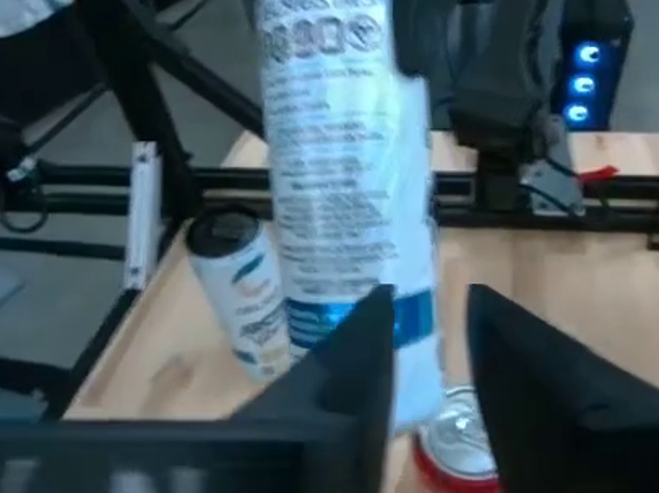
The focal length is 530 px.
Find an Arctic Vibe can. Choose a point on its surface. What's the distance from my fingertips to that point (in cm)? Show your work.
Where the fingertips would meet: at (443, 312), depth ≈ 10.9 cm
Arctic Vibe can: at (346, 109), depth ≈ 16.2 cm
Ahead = object depth − fingertip depth = 16.2 − 10.9 = 5.3 cm
Right of the fingertips ≈ -2.4 cm
Down from the fingertips ≈ -5.3 cm
Total distance = √(ahead² + right² + down²) = √(5.3² + (-2.4)² + (-5.3)²) = 7.9 cm
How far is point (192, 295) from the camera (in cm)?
53.1
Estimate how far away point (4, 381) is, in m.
0.678
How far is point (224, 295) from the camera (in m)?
0.369
